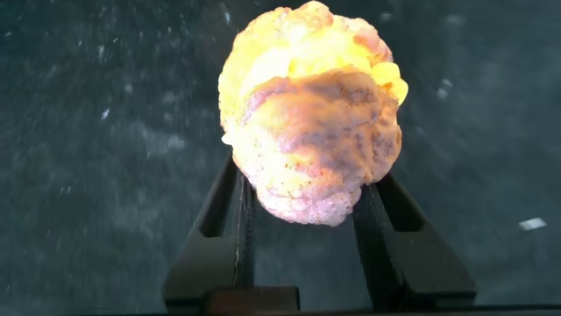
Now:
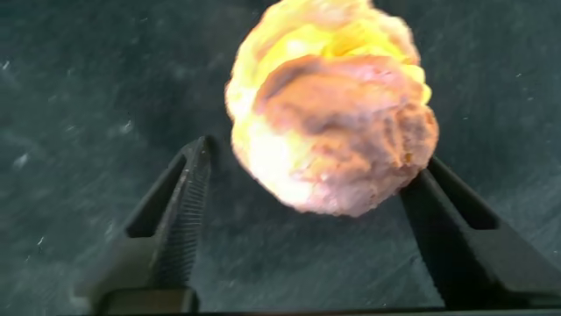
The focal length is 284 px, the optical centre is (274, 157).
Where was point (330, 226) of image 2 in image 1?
[521, 160]
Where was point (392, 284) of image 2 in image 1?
[526, 233]
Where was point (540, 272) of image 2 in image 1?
on the gripper
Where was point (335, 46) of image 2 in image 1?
moved
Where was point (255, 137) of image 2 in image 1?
moved
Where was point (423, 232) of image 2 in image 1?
on the gripper
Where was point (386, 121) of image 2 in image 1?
moved
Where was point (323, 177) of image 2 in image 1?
moved
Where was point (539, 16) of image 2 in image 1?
out of view
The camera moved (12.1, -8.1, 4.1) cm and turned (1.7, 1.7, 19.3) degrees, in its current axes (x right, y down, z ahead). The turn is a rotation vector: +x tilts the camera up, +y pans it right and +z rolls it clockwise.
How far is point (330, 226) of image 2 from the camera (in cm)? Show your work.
In image 1: (521, 160)
Lens distortion: small
Corrected for the turn = (521, 160) rotated by (-1.7, -1.7, -19.3) degrees = (495, 90)
Parallax in x = 495 - 330 = 165 px
Pixels from centre = 495 - 274 = 221 px
Depth = (focal length * move right - pixels from centre * move ahead) / parallax = (284 * 12.1 - 221 * 4.1) / 165 = (3436.4 - 906.1) / 165 = 2530.3 / 165 = 15.3 cm
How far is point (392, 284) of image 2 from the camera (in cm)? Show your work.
In image 1: (526, 233)
Lens distortion: small
Corrected for the turn = (526, 233) rotated by (-1.7, -1.7, -19.3) degrees = (524, 155)
Parallax in x = 524 - 392 = 132 px
Pixels from centre = 524 - 274 = 250 px
Depth = (focal length * move right - pixels from centre * move ahead) / parallax = (284 * 12.1 - 250 * 4.1) / 132 = (3436.4 - 1025) / 132 = 2411.4 / 132 = 18.3 cm
